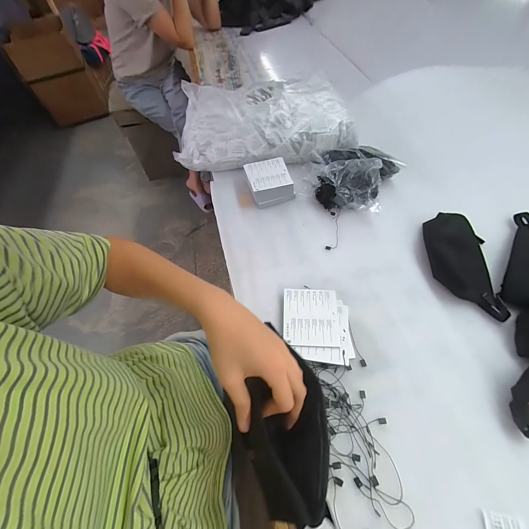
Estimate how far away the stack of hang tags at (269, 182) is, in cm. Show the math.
Edge pixels: (264, 160), (276, 204)
Actual size ≈ 10.5 cm
Size in the image = sqrt((276 - 264)^2 + (204 - 160)^2) = 46 px
Focal length ≈ 260 px
Distance from the camera = focal length * actual size / size in the image = 260 * 10.5 / 46 = 59.3 cm
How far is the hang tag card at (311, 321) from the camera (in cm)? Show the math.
Edge pixels: (311, 289), (311, 346)
Actual size ≈ 9.6 cm
Size in the image = 346 - 289 = 57 px
Distance from the camera = focal length * actual size / size in the image = 260 * 9.6 / 57 = 43.8 cm
